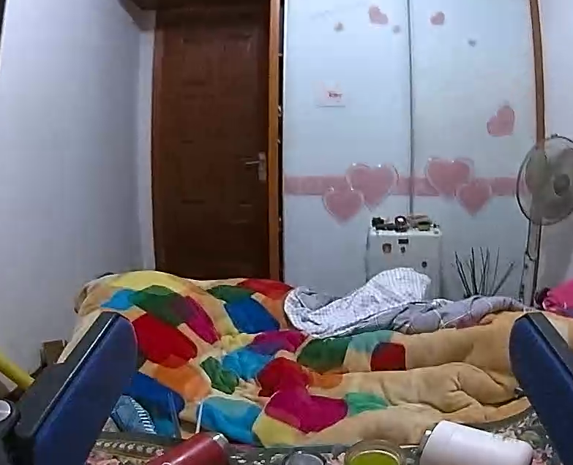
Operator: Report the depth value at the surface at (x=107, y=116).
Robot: 2.5 m
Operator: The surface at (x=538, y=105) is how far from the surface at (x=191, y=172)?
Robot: 2.3 m
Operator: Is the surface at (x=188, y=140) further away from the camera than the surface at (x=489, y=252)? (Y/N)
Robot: Y
